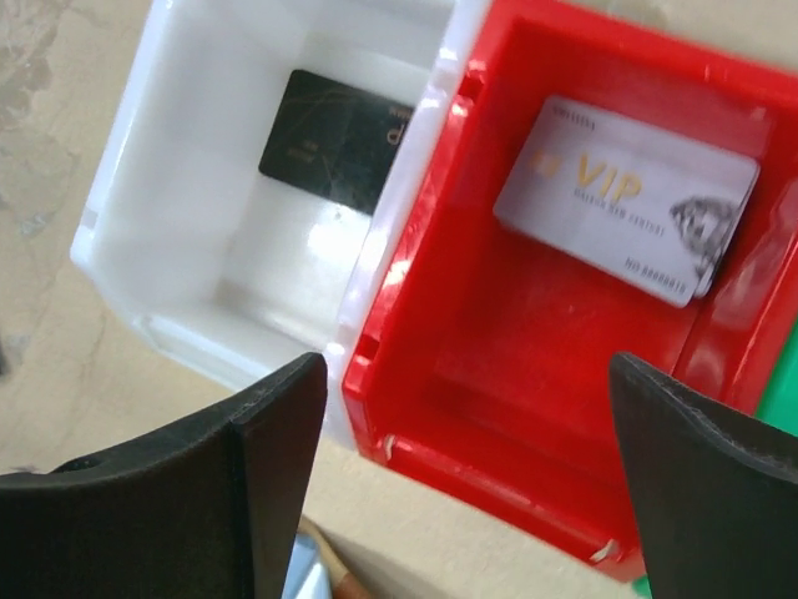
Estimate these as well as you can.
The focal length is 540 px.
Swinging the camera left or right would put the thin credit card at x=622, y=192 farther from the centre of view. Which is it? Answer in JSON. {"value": "left"}
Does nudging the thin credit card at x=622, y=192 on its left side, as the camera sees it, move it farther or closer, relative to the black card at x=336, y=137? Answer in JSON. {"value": "farther"}
